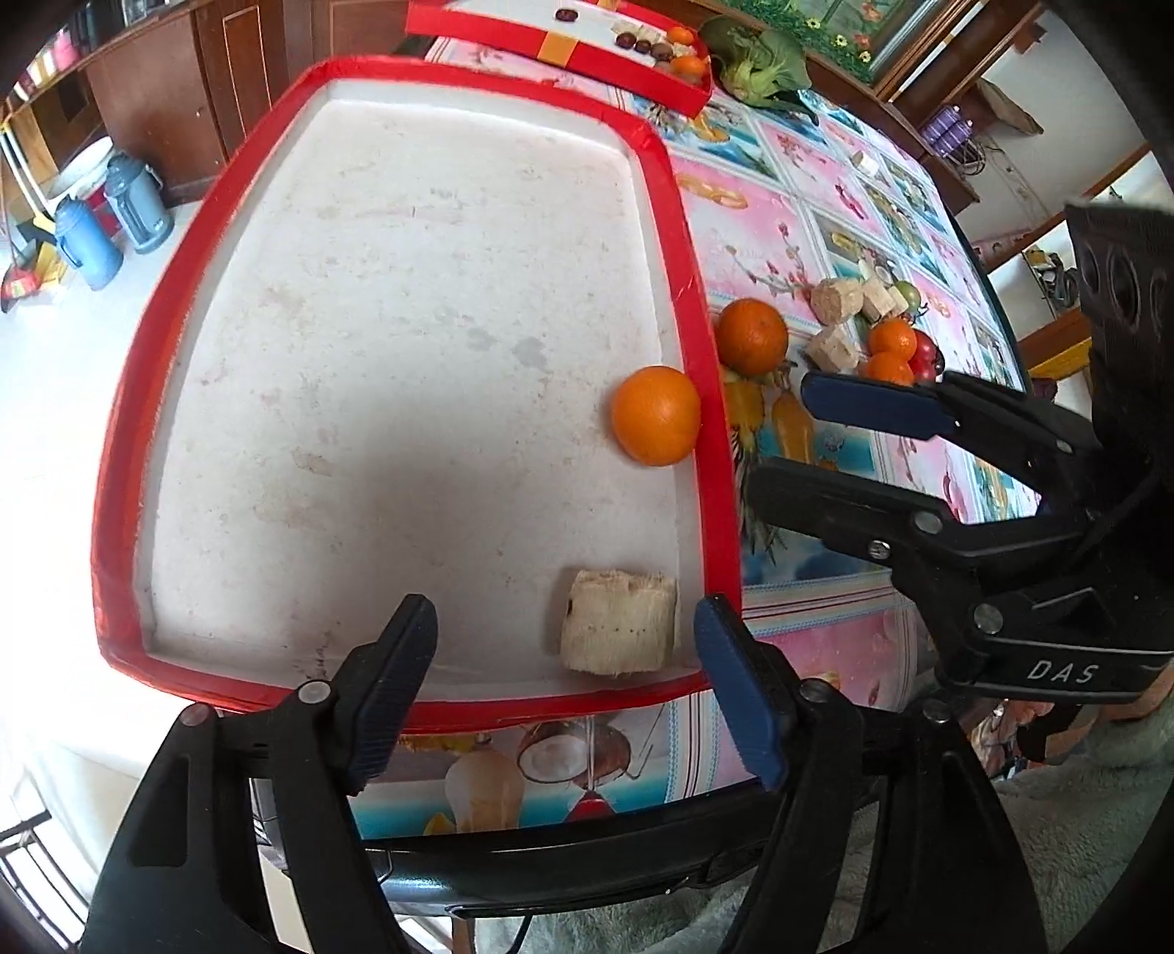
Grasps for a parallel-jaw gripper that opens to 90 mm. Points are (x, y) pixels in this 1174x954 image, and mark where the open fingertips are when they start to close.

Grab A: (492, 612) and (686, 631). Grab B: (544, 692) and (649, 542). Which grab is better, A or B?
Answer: A

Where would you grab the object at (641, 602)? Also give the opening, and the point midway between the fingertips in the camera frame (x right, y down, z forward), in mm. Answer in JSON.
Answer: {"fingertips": [[508, 598], [679, 625]], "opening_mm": 62, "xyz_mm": [12, 43, 142]}

